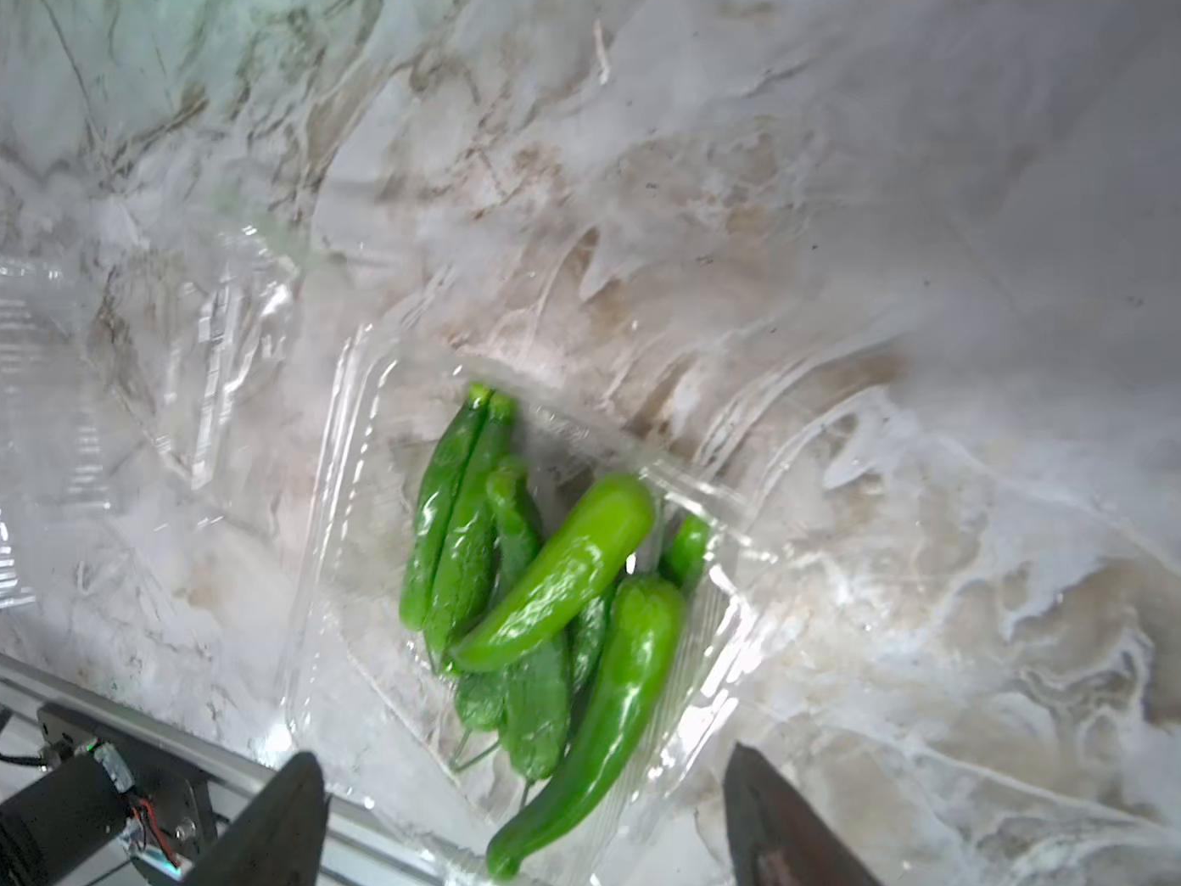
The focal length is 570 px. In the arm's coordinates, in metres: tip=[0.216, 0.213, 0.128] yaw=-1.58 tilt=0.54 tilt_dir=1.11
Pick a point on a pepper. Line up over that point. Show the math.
Pepper: at (647, 613)
Where the gripper would land: (683, 551)
Gap right in the image ≈ -0.004 m
Gap up in the image ≈ -0.010 m
Image right, in the arm's axes = (cos(yaw), sin(yaw)) = (cos(-1.58), sin(-1.58)) = (-0.009, -1.000)
Image up, in the arm's axes = (-sin(yaw), cos(yaw)) = (1.000, -0.009)
Move = gap right × image right + gap up × image up = -0.004 × (-0.009, -1.000) + (-0.010) × (1.000, -0.009) = (-0.010, 0.004) m
Goal = tip + move = (0.216, 0.213) + (-0.010, 0.004) = (0.206, 0.217) m
Length of the move = √((-0.010)² + 0.004²) = 0.011 m
Lined up before moving (within 0.02 m)? 0.011 < 0.02, so yes
